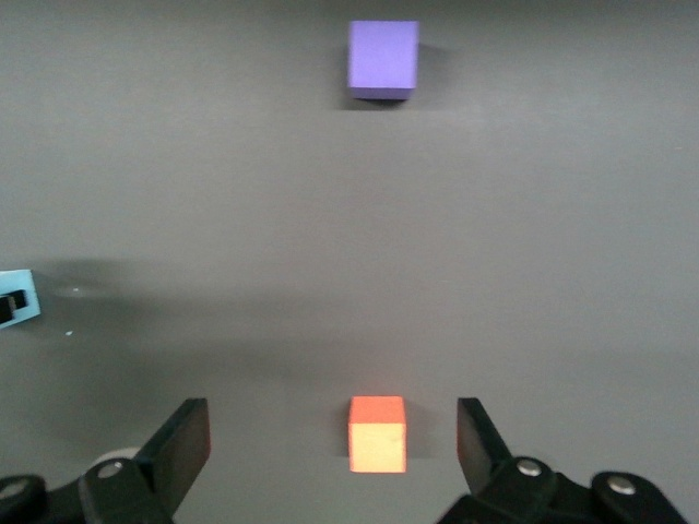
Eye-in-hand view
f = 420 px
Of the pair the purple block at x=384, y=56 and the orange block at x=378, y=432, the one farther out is the orange block.
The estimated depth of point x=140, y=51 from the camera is 463 millimeters.
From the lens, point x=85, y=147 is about 489 millimeters away.
